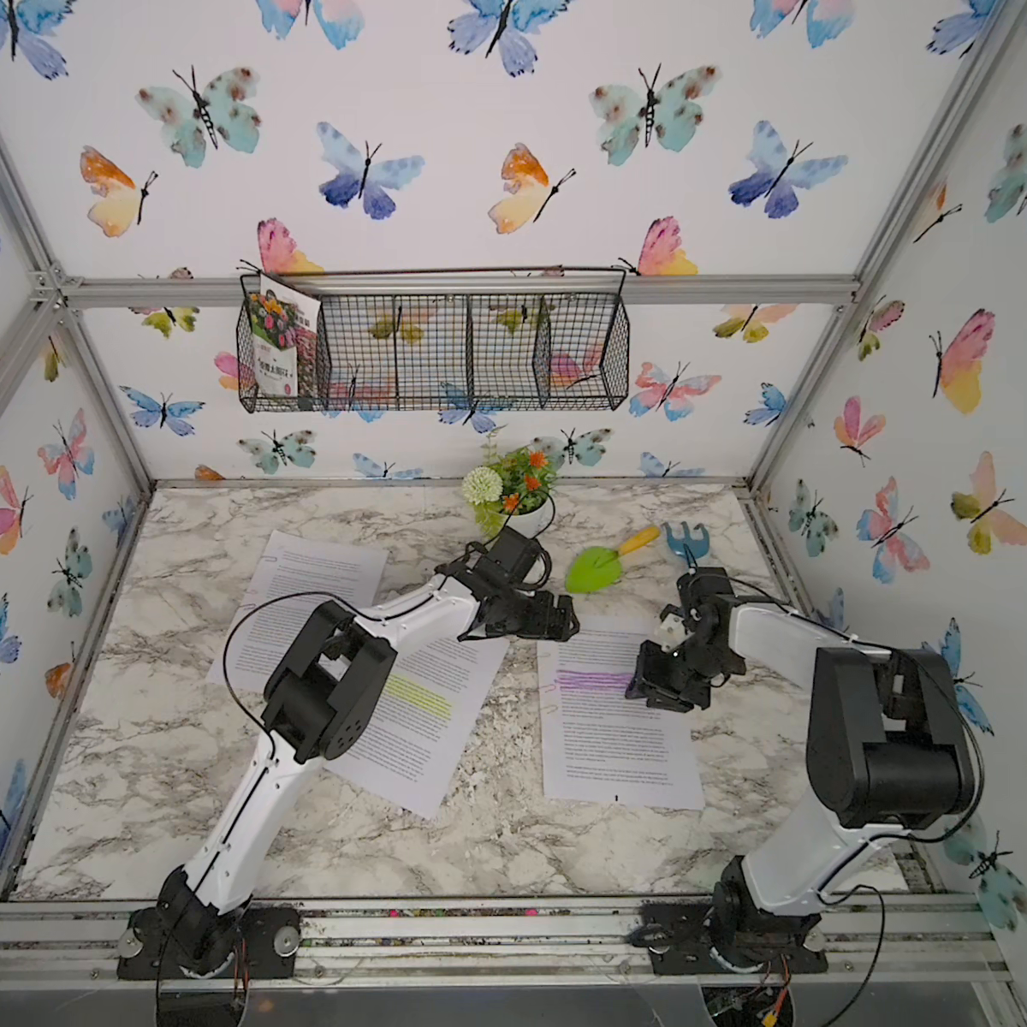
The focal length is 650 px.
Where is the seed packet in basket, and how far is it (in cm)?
(280, 318), 89.6 cm
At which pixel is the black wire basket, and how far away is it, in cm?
(509, 337), 100.8 cm
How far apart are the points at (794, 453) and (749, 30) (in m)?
0.678
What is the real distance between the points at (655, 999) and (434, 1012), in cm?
24.8
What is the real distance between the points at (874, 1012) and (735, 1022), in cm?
14.6
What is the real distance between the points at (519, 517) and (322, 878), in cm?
58.7
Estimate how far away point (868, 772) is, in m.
0.480
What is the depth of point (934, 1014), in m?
0.719
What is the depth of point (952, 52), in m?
0.745
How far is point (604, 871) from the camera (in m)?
0.807
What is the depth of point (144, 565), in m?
1.112
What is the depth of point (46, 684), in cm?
97.1
